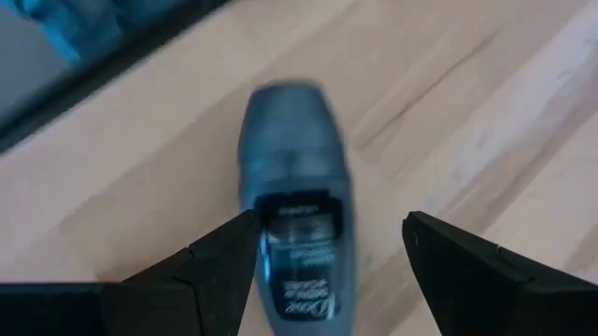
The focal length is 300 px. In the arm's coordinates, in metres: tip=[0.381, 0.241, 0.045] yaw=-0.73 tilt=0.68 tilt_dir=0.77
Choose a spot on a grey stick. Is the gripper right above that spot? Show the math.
Grey stick: at (297, 187)
Where the gripper would land: (329, 223)
Error right in the image: about -0.012 m
Error up in the image: about 0.012 m
Image right, in the arm's axes = (cos(yaw), sin(yaw)) = (cos(-0.73), sin(-0.73)) = (0.745, -0.667)
Image up, in the arm's axes = (-sin(yaw), cos(yaw)) = (0.667, 0.745)
Move = error right * image right + error up * image up = -0.012 * (0.745, -0.667) + 0.012 * (0.667, 0.745) = (-0.001, 0.017) m
Target = tip + move = (0.381, 0.241) + (-0.001, 0.017) = (0.380, 0.258) m
Length of the move = sqrt((-0.001)^2 + 0.017^2) = 0.017 m
Lined up (within 0.02 m)? 0.017 < 0.02, so yes
